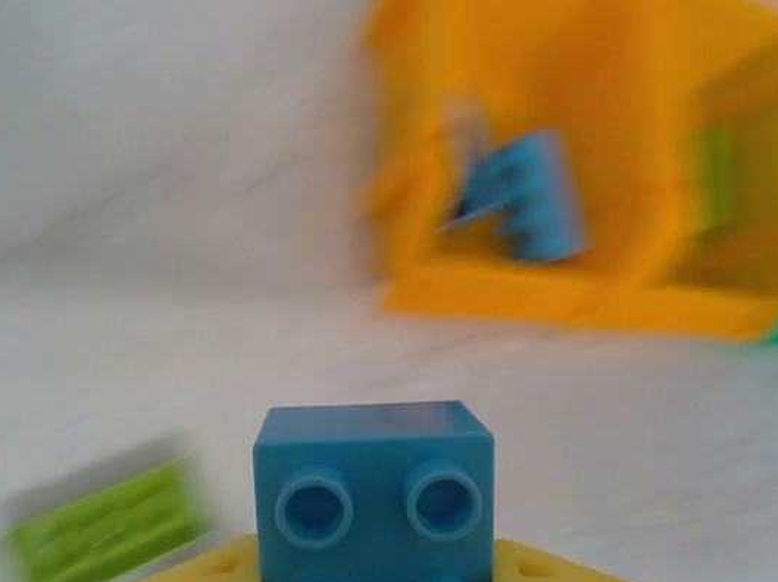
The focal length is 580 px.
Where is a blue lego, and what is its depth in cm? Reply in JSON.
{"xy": [375, 518], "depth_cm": 7.1}
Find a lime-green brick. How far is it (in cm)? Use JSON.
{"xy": [78, 547], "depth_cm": 20.2}
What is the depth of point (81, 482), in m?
0.216
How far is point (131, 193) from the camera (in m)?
0.237
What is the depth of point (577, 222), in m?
0.297
